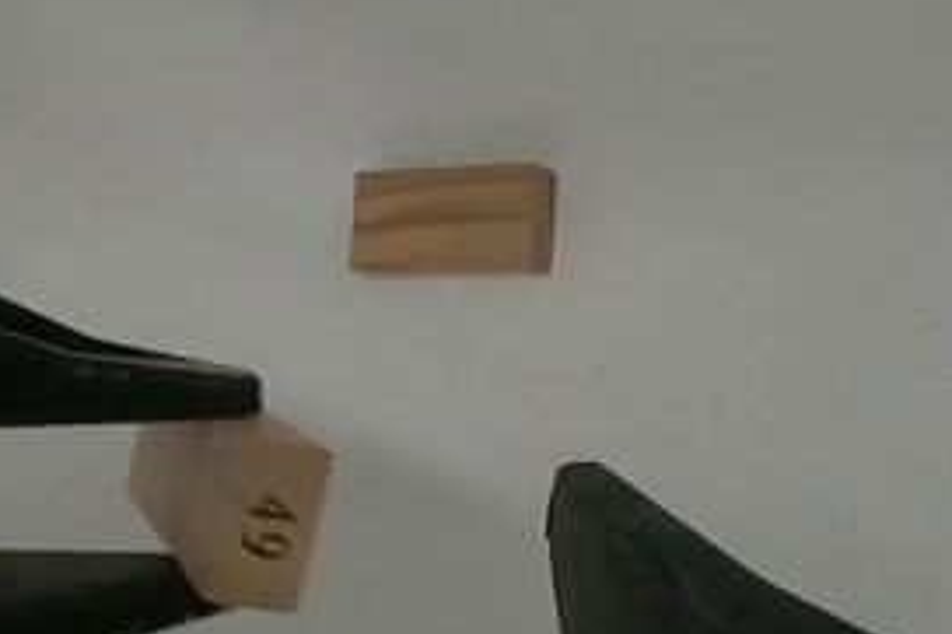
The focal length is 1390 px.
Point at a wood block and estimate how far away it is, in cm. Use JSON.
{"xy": [481, 218], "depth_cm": 38.7}
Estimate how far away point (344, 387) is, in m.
0.420
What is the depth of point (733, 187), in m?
0.359
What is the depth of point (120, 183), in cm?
48.4
